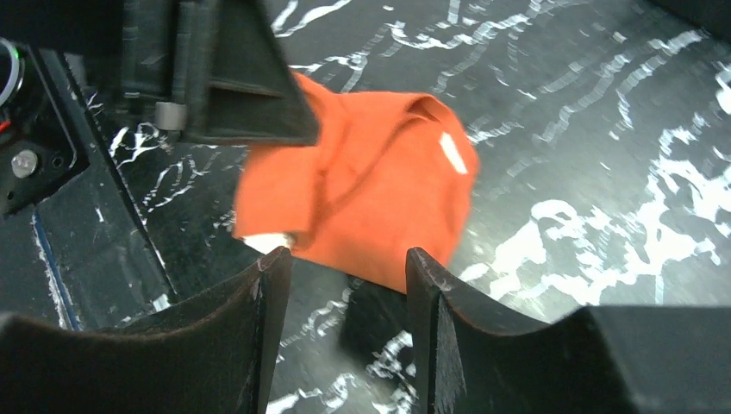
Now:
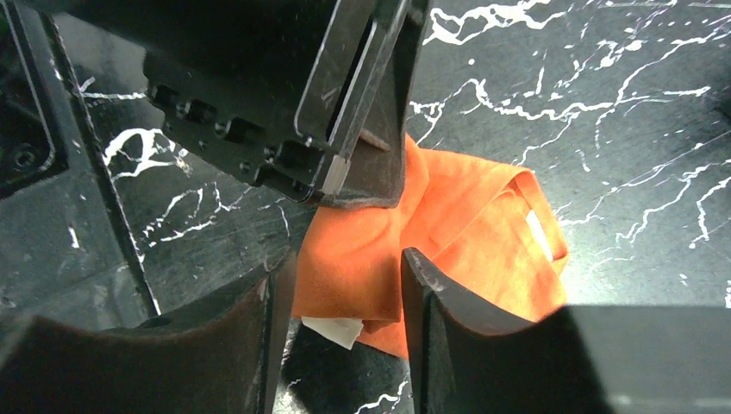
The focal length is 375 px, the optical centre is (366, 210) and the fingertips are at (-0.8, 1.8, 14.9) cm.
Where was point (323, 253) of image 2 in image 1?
[251, 187]
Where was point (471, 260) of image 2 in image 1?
[388, 182]
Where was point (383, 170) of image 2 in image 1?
[282, 114]
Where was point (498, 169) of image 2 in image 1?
[401, 98]
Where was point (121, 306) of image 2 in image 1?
[137, 260]
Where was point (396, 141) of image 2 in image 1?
[287, 88]
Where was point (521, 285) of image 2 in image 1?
[433, 196]
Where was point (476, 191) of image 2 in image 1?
[383, 121]
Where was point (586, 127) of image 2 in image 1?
[503, 44]
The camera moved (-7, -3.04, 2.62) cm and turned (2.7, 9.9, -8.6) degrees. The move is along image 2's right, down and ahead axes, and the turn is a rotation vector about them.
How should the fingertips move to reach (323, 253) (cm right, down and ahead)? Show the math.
Same point in image 1: (251, 187)
Lens distortion: small
Corrected for the turn = (251, 187) rotated by (-2.7, -9.9, 8.6) degrees = (180, 181)
Shift in x = 180 - 323 = -143 px
Pixels from centre = 180 - 366 = -186 px
Depth = (focal length * move right - pixels from centre * move ahead) / shift = (375 * (-7) - (-186) * 2.62) / (-143) = (-2625 - (-487.32)) / (-143) = -2137.68 / (-143) = 14.9 cm
Right of the camera = (x - centre x) * depth / focal length = (323 - 366) * 14.9 / 375 = -1.7 cm
Down from the camera = (y - centre y) * depth / focal length = (253 - 210) * 14.9 / 375 = 1.7 cm
From the fingertips = (right, down, depth) - fingertips = (-1.7, 1.7, 14.9) - (-0.8, 1.8, 14.9) = (-0.9, -0.1, 0.0) cm
Between the fingers? yes
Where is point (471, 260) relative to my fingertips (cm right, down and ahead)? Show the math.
Same point in image 1: (388, 182)
Lens distortion: small
Corrected for the turn = (388, 182) rotated by (-2.7, -9.9, 8.6) degrees = (326, 198)
Shift in x = 326 - 471 = -145 px
Pixels from centre = 326 - 366 = -40 px
Depth = (focal length * move right - pixels from centre * move ahead) / shift = (375 * (-7) - (-40) * 2.62) / (-145) = (-2625 - (-104.8)) / (-145) = -2520.2 / (-145) = 17.4 cm
Right of the camera = (x - centre x) * depth / focal length = (471 - 366) * 17.4 / 375 = 4.9 cm
Down from the camera = (y - centre y) * depth / focal length = (260 - 210) * 17.4 / 375 = 2.3 cm
From the fingertips = (right, down, depth) - fingertips = (4.9, 2.3, 17.4) - (-0.8, 1.8, 14.9) = (5.7, 0.5, 2.5) cm
Between the fingers? no
